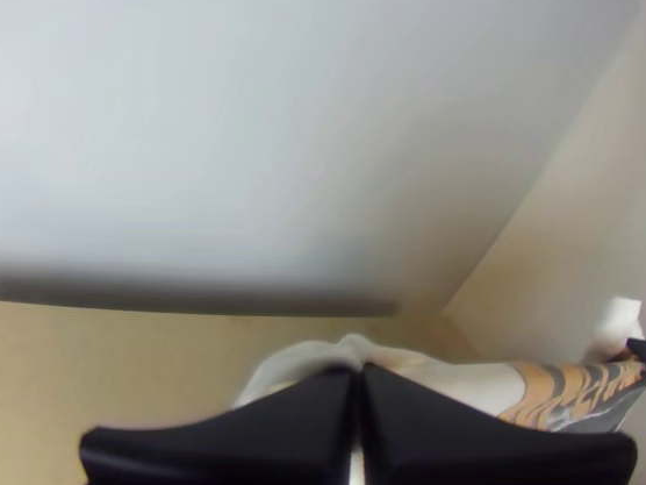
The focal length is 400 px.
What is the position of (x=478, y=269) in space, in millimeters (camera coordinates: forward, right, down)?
(1327, 541, 90)

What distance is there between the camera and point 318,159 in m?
0.82

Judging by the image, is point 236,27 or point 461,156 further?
point 461,156

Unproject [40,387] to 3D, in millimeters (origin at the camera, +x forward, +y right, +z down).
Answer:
(430, -400, 191)

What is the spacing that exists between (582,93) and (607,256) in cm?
85.0

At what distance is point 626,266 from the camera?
146.7 centimetres

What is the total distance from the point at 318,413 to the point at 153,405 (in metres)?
0.54

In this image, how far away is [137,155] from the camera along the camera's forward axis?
2.182 ft

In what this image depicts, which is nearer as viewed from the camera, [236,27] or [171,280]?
[236,27]

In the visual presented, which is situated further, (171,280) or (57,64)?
(171,280)

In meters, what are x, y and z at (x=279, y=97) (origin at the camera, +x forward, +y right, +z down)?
(0.705, -0.083, -0.268)

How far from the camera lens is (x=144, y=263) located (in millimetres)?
802

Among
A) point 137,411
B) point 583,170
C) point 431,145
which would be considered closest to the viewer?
point 137,411

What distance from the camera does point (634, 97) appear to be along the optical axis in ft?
3.56

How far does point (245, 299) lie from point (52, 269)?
18.73 inches

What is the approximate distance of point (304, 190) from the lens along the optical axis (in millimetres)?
853

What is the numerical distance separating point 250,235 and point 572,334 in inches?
57.04

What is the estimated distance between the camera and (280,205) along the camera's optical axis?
2.796 ft

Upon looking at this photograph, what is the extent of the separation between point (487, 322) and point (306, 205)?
836 millimetres

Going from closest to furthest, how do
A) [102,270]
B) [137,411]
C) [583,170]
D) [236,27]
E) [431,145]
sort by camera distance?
[137,411] < [236,27] < [102,270] < [431,145] < [583,170]

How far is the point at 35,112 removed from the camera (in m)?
0.53

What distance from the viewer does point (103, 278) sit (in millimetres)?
780

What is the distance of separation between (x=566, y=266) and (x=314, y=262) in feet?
3.42
